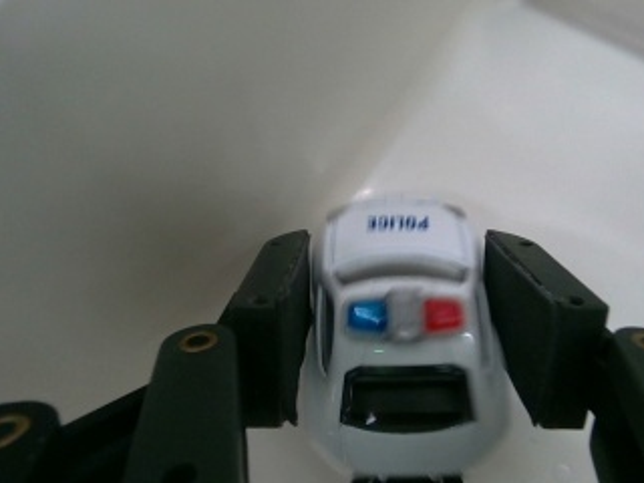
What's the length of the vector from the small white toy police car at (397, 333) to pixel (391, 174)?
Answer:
roughly 6.6 centimeters
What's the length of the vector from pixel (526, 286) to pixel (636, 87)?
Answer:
roughly 9.3 centimeters
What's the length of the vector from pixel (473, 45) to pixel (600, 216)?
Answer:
roughly 6.4 centimeters
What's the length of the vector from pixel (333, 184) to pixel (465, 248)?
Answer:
roughly 5.2 centimeters
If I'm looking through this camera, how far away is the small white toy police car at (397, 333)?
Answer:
roughly 7.3 centimeters
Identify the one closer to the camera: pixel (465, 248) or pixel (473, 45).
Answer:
pixel (465, 248)
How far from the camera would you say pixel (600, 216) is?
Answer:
roughly 11.7 centimeters
